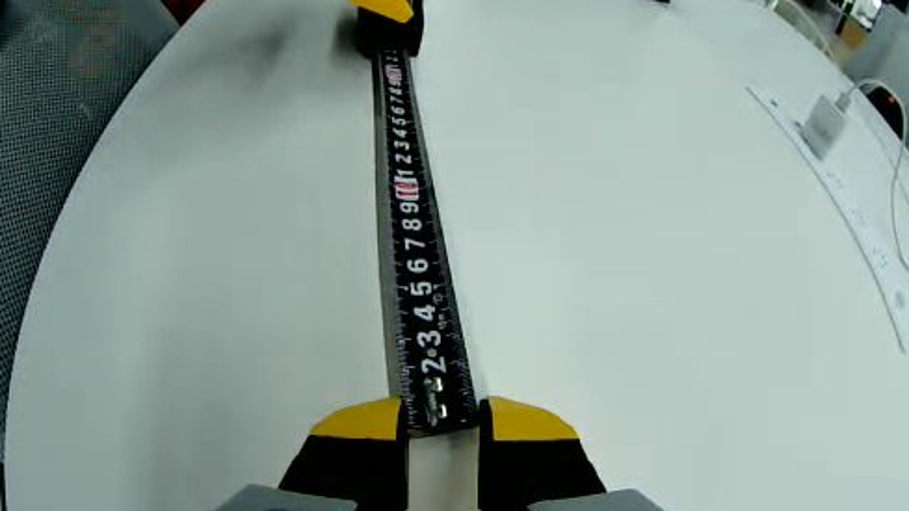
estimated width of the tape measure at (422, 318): 2.4 centimeters
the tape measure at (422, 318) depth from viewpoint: 13.2 centimeters
